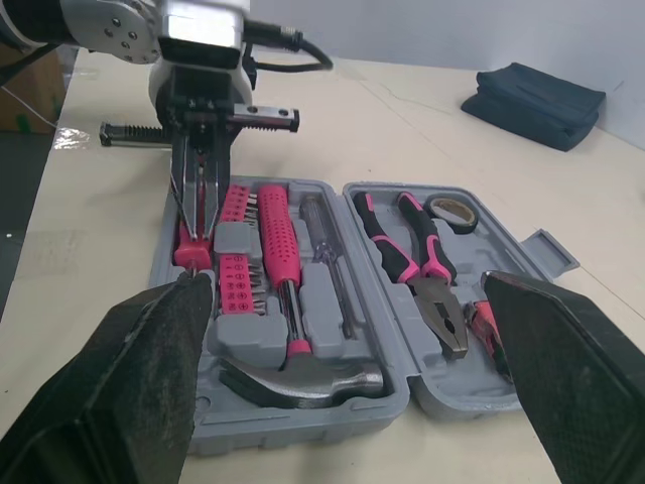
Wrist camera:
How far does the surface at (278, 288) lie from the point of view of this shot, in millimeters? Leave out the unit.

229

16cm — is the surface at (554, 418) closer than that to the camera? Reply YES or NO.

YES

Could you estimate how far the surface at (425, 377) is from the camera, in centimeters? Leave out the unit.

18.5

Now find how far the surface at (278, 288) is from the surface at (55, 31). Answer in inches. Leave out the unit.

9.0

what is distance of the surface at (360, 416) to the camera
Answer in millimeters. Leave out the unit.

166

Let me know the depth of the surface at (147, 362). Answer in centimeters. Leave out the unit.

6.3

